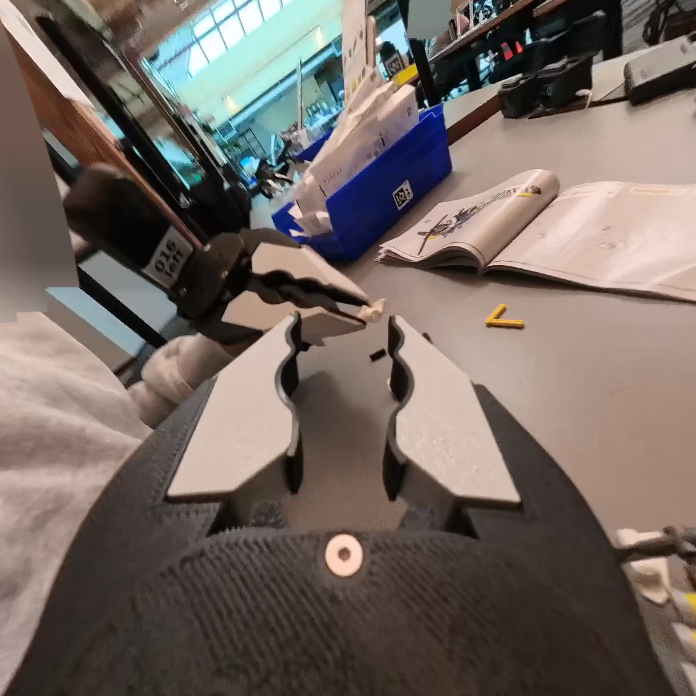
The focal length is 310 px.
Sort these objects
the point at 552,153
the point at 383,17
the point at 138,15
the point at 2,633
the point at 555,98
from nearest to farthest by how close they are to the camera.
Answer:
the point at 2,633 < the point at 552,153 < the point at 555,98 < the point at 138,15 < the point at 383,17

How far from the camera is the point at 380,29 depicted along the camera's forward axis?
4673mm

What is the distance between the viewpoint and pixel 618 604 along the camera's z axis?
0.049m

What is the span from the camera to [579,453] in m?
0.158

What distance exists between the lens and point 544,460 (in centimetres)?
7.0

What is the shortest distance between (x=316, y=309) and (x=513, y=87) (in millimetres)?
654

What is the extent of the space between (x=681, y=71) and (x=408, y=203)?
329mm

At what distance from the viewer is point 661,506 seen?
13.0 cm

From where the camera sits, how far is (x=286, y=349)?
0.106 meters

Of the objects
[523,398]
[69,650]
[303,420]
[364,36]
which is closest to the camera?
[69,650]

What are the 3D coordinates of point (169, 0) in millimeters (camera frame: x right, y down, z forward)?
(-2523, -4887, 4211)

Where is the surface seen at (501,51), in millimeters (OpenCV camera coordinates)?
(1374, -2656, 2715)

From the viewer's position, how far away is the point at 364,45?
0.923 m

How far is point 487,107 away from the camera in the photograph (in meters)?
0.668

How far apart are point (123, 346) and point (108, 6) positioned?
15.272ft

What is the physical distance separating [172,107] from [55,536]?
228.42 inches

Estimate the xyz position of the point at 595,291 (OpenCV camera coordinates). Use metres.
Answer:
(0.177, -0.041, 0.220)

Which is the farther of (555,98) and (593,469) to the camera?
(555,98)

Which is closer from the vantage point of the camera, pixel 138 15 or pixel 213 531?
pixel 213 531

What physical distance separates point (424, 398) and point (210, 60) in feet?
23.121

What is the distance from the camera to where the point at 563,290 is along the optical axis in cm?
23.5

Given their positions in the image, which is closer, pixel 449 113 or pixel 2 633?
pixel 2 633

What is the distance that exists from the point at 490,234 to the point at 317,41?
6.761 metres
